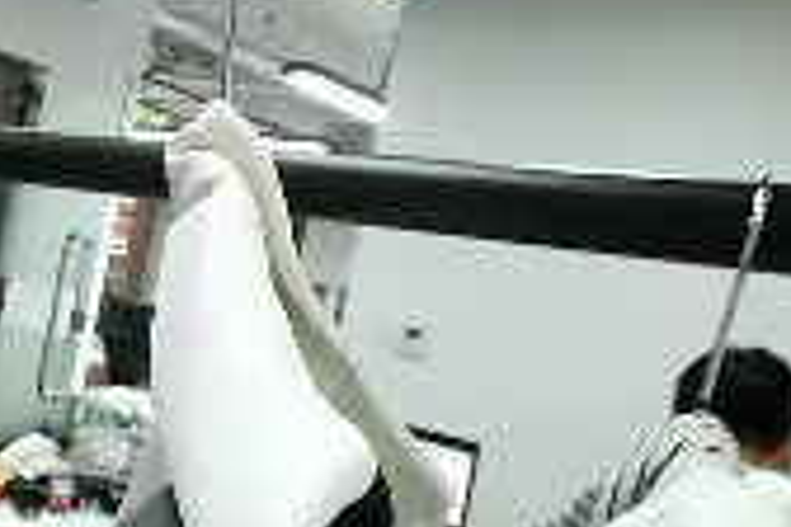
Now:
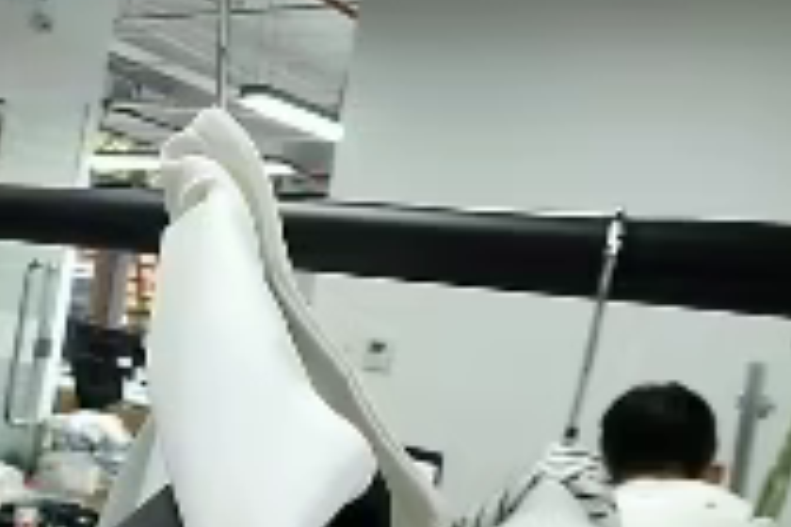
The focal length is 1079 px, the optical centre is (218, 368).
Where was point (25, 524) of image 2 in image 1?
[59, 496]
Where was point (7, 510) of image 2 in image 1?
[41, 482]
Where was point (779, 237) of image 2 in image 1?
out of view
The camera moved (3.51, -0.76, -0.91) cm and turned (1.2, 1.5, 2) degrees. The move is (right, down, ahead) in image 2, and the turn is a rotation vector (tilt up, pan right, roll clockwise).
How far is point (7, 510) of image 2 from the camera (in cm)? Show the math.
Match in image 1: (41, 482)
Lens distortion: small
With the camera's turn undone = (41, 482) rotated by (-1.2, -1.5, -2) degrees = (16, 512)
Disparity in x = 16 − 7 = 9 px, too small to triangulate
Depth by eye ≈ 379.9 cm
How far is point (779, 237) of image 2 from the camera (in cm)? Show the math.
Match in image 1: out of view, so can't triangulate
Depth by eye ≈ 33.9 cm
